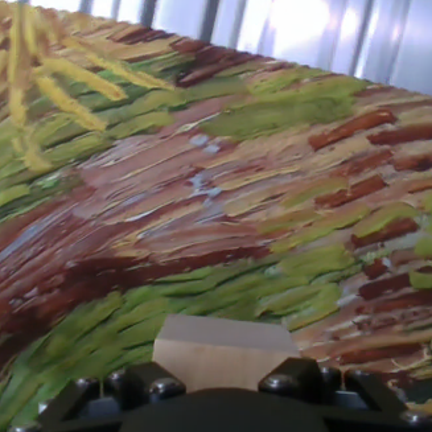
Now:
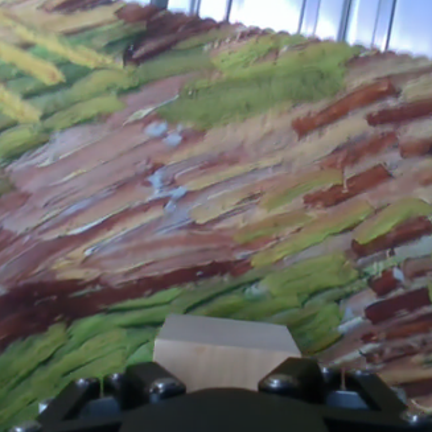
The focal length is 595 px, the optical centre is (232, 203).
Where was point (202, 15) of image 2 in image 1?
[240, 49]
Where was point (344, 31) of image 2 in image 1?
[354, 68]
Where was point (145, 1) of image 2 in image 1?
[194, 37]
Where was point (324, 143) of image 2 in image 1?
[333, 156]
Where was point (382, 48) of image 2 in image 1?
[385, 83]
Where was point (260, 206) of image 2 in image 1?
[280, 205]
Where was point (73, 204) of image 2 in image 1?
[130, 197]
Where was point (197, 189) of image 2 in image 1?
[230, 189]
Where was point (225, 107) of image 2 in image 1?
[254, 124]
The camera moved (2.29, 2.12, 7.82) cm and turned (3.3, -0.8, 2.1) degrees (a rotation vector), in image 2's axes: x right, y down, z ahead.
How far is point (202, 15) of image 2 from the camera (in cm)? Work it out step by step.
Match in image 1: (240, 49)
Lens distortion: small
With the camera's turn undone = (240, 49) rotated by (-3.3, 0.8, -2.1) degrees = (243, 85)
Disparity in y = 85 - 15 = 70 px
Pixels from centre = 85 - 203 = -118 px
Depth = (focal length * move down - pixels from centre * move ahead) / disparity = (595 * 2.12 - (-118) * 7.82) / 70 = (1261.4 - (-922.76)) / 70 = 2184.16 / 70 = 31.2 cm
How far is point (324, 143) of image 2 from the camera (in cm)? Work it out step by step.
Match in image 1: (333, 156)
Lens distortion: small
With the camera's turn undone = (333, 156) rotated by (-3.3, 0.8, -2.1) degrees = (340, 186)
Disparity in y = 186 - 143 = 43 px
Pixels from centre = 186 - 203 = -17 px
Depth = (focal length * move down - pixels from centre * move ahead) / disparity = (595 * 2.12 - (-17) * 7.82) / 43 = (1261.4 - (-132.94)) / 43 = 1394.34 / 43 = 32.4 cm
